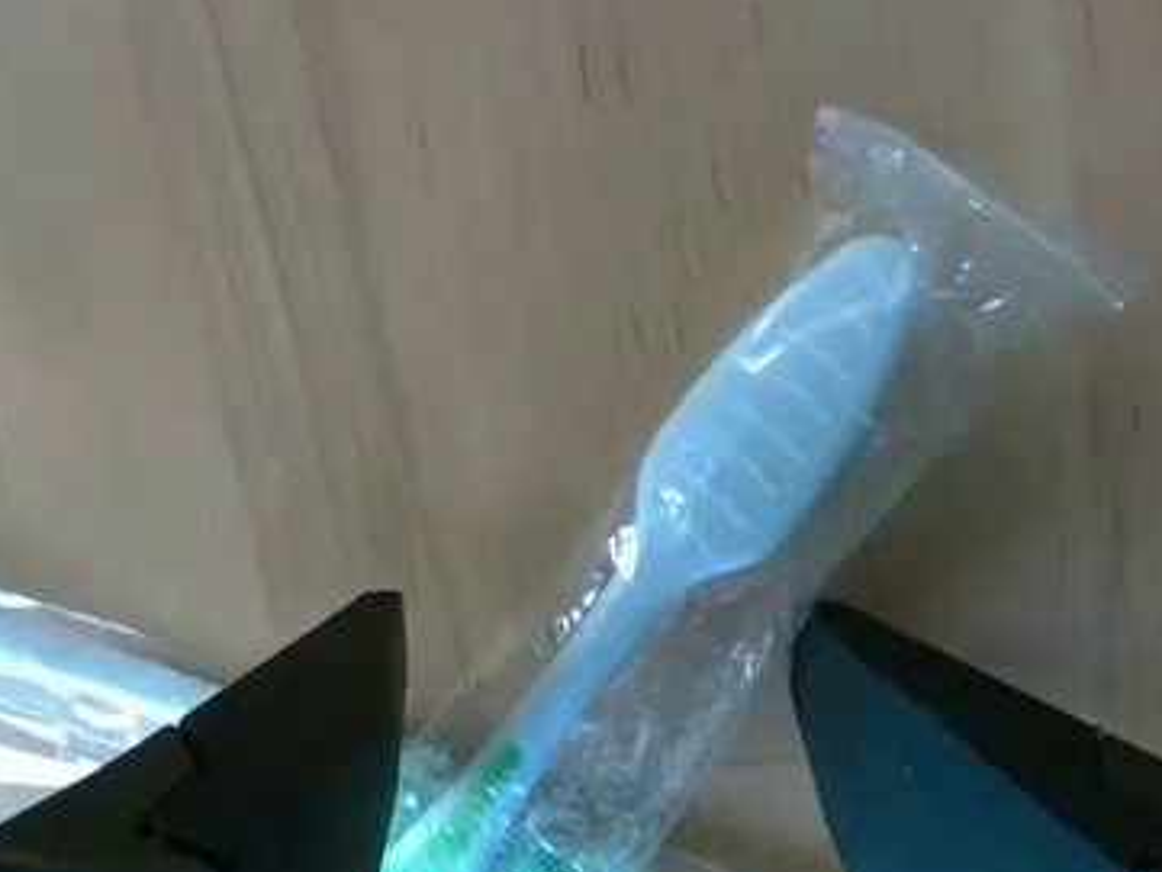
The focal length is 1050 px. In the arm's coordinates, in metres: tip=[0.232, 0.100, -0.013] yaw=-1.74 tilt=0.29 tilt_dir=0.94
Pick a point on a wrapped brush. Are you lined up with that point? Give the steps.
Wrapped brush: pixel (716, 587)
Where the gripper would land: (608, 660)
Offset right in the image ≈ 0.012 m
Offset up in the image ≈ 0.015 m
Image right, in the arm's axes = (cos(yaw), sin(yaw)) = (cos(-1.74), sin(-1.74)) = (-0.168, -0.986)
Image up, in the arm's axes = (-sin(yaw), cos(yaw)) = (0.986, -0.168)
Move = offset right × image right + offset up × image up = 0.012 × (-0.168, -0.986) + 0.015 × (0.986, -0.168) = (0.013, -0.014) m
New position = tip + move = (0.232, 0.100) + (0.013, -0.014) = (0.245, 0.086) m
Distance to move = √(0.013² + (-0.014)²) = 0.019 m
Lined up (within 0.02 m)? 0.019 < 0.02, so yes
